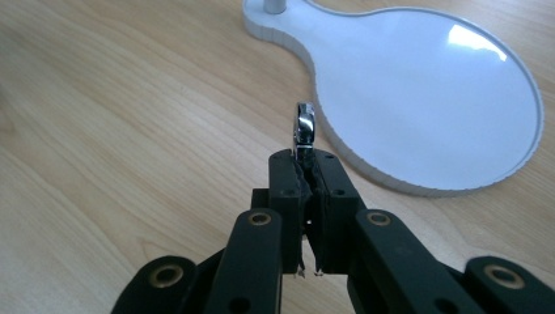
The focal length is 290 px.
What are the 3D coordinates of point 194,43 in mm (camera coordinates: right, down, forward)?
(-73, -100, 251)

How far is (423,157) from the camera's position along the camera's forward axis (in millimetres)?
193

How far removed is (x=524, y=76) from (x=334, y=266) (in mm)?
245

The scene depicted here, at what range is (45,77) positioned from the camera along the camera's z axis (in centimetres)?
23.7

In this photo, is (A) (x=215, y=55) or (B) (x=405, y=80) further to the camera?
(A) (x=215, y=55)

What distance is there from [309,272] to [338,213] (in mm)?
114

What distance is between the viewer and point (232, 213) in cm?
19.2

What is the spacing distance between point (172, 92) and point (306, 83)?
4.34 inches

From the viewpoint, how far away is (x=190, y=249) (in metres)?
0.18

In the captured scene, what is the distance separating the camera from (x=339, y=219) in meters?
0.08

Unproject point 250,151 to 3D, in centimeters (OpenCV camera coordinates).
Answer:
(-1.9, -0.4, 21.0)

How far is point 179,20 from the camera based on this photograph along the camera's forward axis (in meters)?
0.26

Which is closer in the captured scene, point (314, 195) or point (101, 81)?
point (314, 195)

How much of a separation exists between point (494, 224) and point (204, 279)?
0.673 feet

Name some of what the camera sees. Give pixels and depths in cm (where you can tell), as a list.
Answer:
- flat round dish [420, 85]: 21.8 cm
- small shiny metal ring [304, 127]

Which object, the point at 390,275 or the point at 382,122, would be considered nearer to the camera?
the point at 390,275

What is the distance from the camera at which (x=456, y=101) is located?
0.21 meters

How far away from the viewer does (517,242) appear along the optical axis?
0.18 metres
